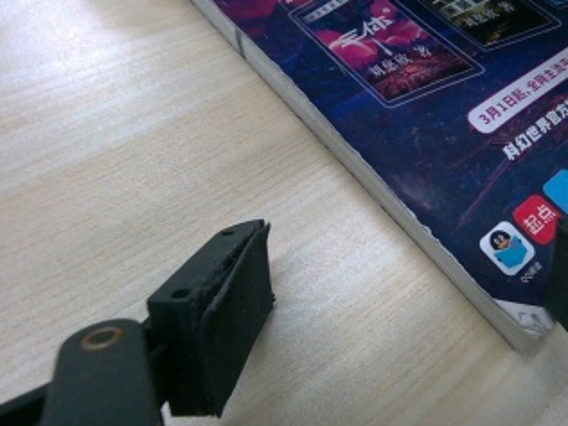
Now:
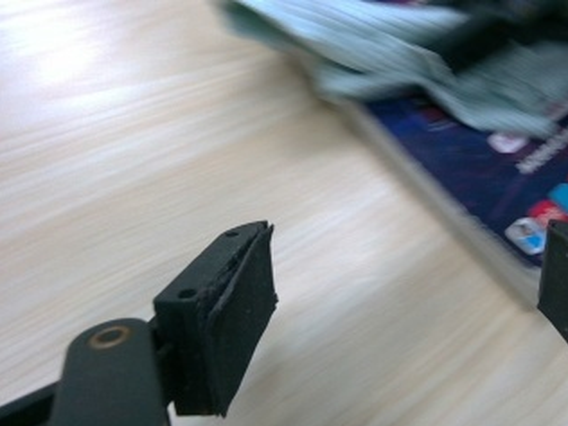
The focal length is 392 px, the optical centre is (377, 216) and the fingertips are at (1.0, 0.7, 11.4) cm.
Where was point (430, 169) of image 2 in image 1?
[372, 162]
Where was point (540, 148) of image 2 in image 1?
[536, 124]
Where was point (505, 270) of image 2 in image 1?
[476, 294]
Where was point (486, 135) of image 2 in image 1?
[465, 109]
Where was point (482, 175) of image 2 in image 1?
[454, 164]
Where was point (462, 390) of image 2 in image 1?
out of view
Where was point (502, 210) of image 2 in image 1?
[478, 212]
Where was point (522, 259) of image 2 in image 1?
[499, 280]
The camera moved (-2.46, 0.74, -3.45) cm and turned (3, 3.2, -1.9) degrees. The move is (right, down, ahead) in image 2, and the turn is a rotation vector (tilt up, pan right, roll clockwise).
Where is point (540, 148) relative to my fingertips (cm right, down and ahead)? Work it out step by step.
In image 1: (536, 124)
Lens distortion: small
With the camera's turn undone = (536, 124) rotated by (-3, -3.2, 1.9) degrees = (512, 152)
Disparity in x = 512 − 540 = -28 px
Pixels from centre = 512 − 377 = 135 px
Depth = (focal length × move right − pixels from centre × move ahead) ÷ disparity = (392 × (-2.46) − 135 × (-3.45)) ÷ (-28) = (-964.32 − (-465.75)) ÷ (-28) = -498.57 ÷ (-28) = 17.8 cm
Right of the camera = (x − centre x) × depth ÷ focal length = (540 − 377) × 17.8 ÷ 392 = 7.4 cm
Down from the camera = (y − centre y) × depth ÷ focal length = (148 − 216) × 17.8 ÷ 392 = -3.1 cm
From the fingertips = (right, down, depth) − fingertips = (7.4, -3.1, 17.8) − (1.0, 0.7, 11.4) = (6.4, -3.8, 6.4) cm
Between the fingers? no
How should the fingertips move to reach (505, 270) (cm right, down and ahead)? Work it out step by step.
In image 1: (476, 294)
Lens distortion: small
With the camera's turn undone = (476, 294) rotated by (-3, -3.2, 1.9) degrees = (451, 317)
Disparity in x = 451 − 505 = -54 px
Pixels from centre = 451 − 377 = 74 px
Depth = (focal length × move right − pixels from centre × move ahead) ÷ disparity = (392 × (-2.46) − 74 × (-3.45)) ÷ (-54) = (-964.32 − (-255.3)) ÷ (-54) = -709.02 ÷ (-54) = 13.1 cm
Right of the camera = (x − centre x) × depth ÷ focal length = (505 − 377) × 13.1 ÷ 392 = 4.3 cm
Down from the camera = (y − centre y) × depth ÷ focal length = (270 − 216) × 13.1 ÷ 392 = 1.8 cm
From the fingertips = (right, down, depth) − fingertips = (4.3, 1.8, 13.1) − (1.0, 0.7, 11.4) = (3.3, 1.1, 1.7) cm
Between the fingers? maybe
